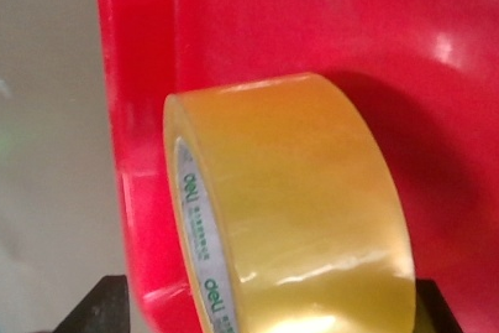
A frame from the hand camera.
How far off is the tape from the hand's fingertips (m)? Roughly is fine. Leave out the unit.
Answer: 0.06
